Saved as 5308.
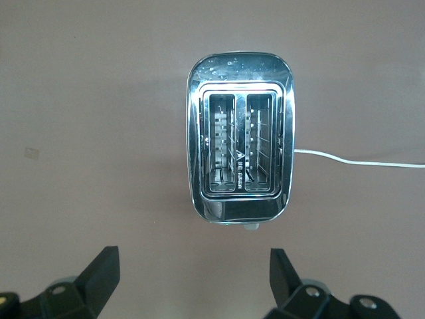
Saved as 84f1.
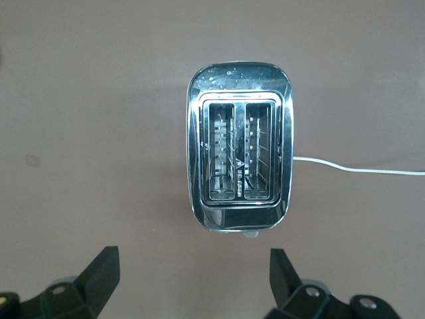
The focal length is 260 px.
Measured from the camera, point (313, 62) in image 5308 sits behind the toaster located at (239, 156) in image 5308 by 0.147 meters.
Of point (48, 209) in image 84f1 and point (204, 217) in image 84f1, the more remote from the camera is point (48, 209) in image 84f1.
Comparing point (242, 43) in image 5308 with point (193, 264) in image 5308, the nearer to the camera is point (242, 43) in image 5308.
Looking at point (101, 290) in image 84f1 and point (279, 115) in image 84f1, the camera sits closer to point (101, 290) in image 84f1.
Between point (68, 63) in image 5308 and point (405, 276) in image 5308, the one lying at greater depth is point (405, 276) in image 5308.
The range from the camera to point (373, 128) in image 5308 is 0.548 meters.
